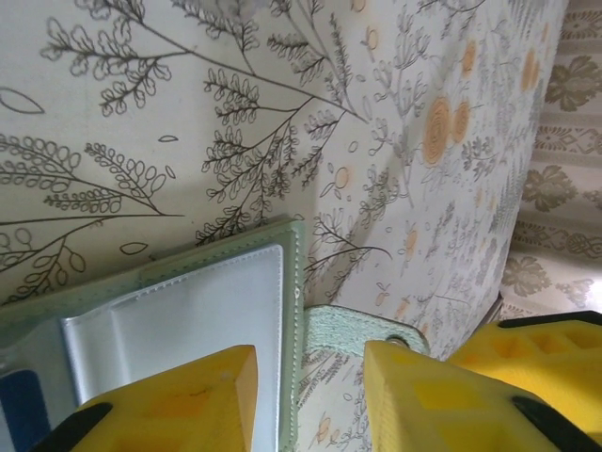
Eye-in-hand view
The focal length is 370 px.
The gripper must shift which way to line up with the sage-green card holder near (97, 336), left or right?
left
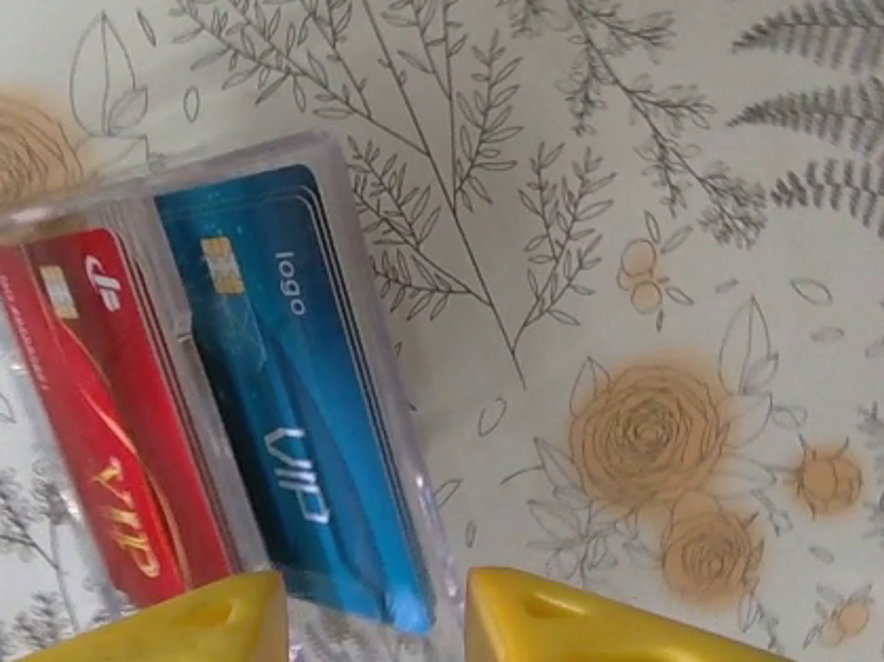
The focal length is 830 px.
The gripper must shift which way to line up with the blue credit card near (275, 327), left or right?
left
